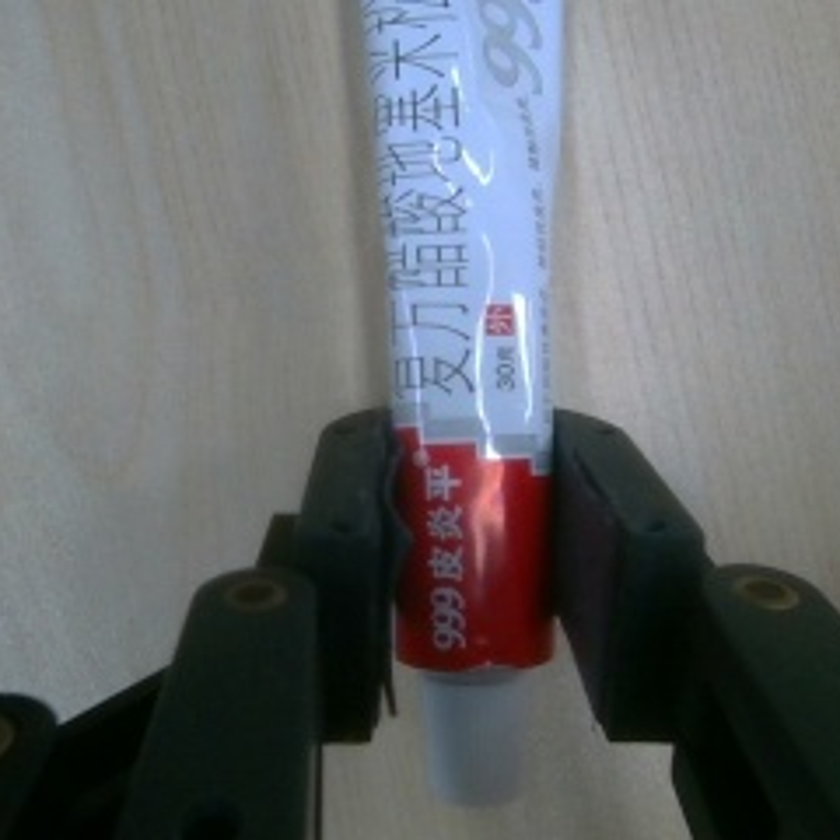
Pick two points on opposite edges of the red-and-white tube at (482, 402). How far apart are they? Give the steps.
True size ≈ 1.8 cm
Edge pixels: (393, 402), (551, 402)
Size in the image = 551 - 393 = 158 px
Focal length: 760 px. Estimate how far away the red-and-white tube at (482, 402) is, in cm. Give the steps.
Distance = focal length · true size / size in the image = 760 · 1.8 / 158 = 8.7 cm
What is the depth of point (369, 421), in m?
0.106
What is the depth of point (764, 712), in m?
0.056
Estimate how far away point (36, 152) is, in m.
0.111
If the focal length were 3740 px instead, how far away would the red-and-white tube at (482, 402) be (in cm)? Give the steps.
Distance = focal length · true size / size in the image = 3740 · 1.8 / 158 = 42.6 cm
